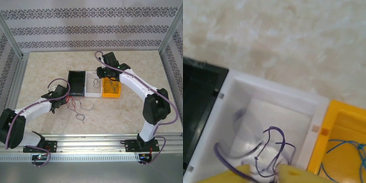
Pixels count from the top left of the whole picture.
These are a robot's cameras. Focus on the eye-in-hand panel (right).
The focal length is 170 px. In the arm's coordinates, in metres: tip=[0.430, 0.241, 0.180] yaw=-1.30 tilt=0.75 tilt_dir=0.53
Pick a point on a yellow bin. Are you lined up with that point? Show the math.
Yellow bin: pixel (342, 118)
Spot straight below the gripper: (289, 162)
Error right in the picture: about 0.065 m
Error up in the picture: about 0.048 m
Picture right, in the arm's axes = (cos(yaw), sin(yaw)) = (cos(-1.30), sin(-1.30)) = (0.267, -0.964)
Picture up, in the arm's axes = (-sin(yaw), cos(yaw)) = (0.964, 0.267)
Move = error right * picture right + error up * picture up = 0.065 * (0.267, -0.964) + 0.048 * (0.964, 0.267) = (0.064, -0.050) m
New position = tip + move = (0.430, 0.241) + (0.064, -0.050) = (0.494, 0.191) m
Length of the move = sqrt(0.064^2 + (-0.050)^2) = 0.081 m
Lined up (within 0.02 m)? 0.081 >= 0.02, so no
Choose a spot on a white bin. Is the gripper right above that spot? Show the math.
White bin: pixel (276, 94)
Spot straight below the gripper: (289, 162)
Error right in the picture: about -0.007 m
Error up in the picture: about 0.080 m
Picture right, in the arm's axes = (cos(yaw), sin(yaw)) = (cos(-1.30), sin(-1.30)) = (0.267, -0.964)
Picture up, in the arm's axes = (-sin(yaw), cos(yaw)) = (0.964, 0.267)
Move = error right * picture right + error up * picture up = -0.007 * (0.267, -0.964) + 0.080 * (0.964, 0.267) = (0.075, 0.028) m
New position = tip + move = (0.430, 0.241) + (0.075, 0.028) = (0.505, 0.269) m
Length of the move = sqrt(0.075^2 + 0.028^2) = 0.080 m
Lined up (within 0.02 m)? 0.080 >= 0.02, so no
